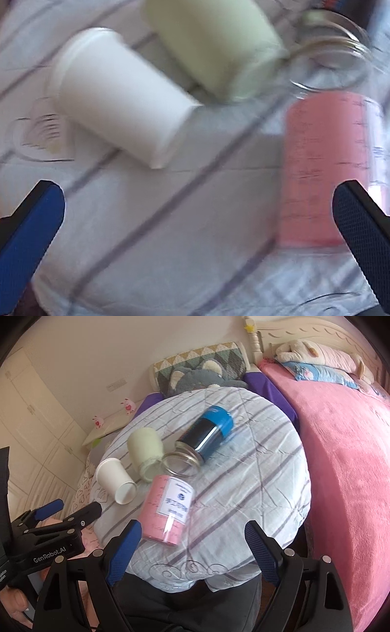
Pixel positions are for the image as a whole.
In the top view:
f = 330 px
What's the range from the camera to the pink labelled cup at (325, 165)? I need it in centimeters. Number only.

16.4

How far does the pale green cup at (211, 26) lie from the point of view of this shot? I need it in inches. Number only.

7.9

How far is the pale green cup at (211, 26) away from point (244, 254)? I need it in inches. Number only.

6.0

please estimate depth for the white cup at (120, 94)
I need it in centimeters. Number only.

19.6

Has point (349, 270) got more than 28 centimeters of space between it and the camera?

nope

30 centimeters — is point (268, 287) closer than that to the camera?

yep

